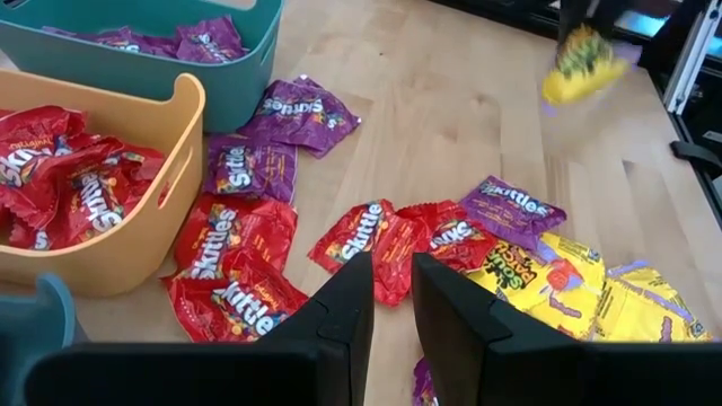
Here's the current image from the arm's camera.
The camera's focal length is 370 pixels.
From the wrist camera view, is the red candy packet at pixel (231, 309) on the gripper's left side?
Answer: Yes.
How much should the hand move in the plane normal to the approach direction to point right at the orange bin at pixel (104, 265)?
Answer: 139 millimeters left; 33 millimeters down.
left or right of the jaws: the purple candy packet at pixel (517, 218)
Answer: Right.
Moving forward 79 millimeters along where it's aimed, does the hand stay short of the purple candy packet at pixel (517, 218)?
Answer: Yes.
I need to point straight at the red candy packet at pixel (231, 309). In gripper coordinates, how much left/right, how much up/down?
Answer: 88 millimeters left; 74 millimeters down.
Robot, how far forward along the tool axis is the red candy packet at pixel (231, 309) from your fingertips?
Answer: 84 millimeters.
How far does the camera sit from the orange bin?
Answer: 179 millimeters.
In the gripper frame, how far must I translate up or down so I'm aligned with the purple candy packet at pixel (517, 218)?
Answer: 55 millimeters down.
